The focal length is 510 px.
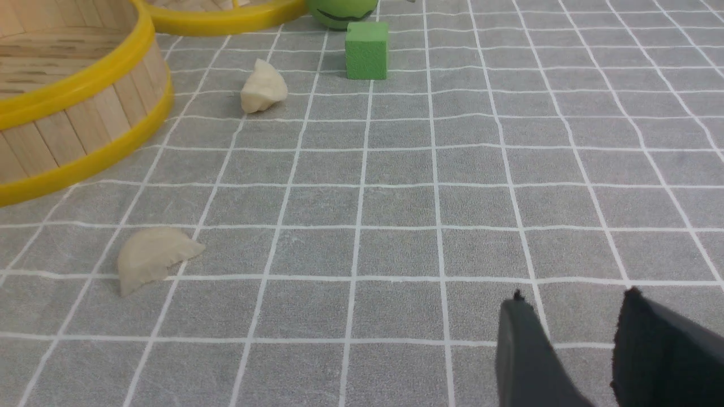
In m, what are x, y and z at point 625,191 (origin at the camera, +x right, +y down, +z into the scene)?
(0.156, -0.013, 0.318)

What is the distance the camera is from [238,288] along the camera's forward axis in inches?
10.76

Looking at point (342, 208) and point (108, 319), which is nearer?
point (108, 319)

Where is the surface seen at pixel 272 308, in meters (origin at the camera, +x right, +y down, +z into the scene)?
(-0.051, 0.049, 0.263)

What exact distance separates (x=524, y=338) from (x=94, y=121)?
333 millimetres

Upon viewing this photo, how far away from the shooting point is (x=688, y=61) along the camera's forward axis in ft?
1.43

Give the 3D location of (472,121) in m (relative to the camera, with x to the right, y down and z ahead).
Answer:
(0.074, -0.068, 0.381)

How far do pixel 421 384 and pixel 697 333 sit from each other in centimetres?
15.1

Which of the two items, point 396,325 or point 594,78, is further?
point 594,78

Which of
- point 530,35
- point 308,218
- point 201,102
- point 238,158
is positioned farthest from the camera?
point 530,35

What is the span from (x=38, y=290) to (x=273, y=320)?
0.436 ft

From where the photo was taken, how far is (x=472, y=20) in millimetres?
511

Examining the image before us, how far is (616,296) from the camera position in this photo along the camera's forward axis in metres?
0.26

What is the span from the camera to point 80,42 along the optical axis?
434 mm

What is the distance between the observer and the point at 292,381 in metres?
0.23

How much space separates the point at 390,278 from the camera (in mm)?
274

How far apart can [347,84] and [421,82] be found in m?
0.06

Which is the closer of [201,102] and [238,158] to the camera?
[238,158]

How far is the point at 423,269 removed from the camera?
278mm

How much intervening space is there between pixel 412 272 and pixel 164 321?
0.426 ft

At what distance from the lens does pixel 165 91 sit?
39.9cm

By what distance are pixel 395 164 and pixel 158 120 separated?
7.34 inches

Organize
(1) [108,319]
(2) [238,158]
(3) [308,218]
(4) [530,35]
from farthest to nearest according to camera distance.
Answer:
1. (4) [530,35]
2. (2) [238,158]
3. (3) [308,218]
4. (1) [108,319]
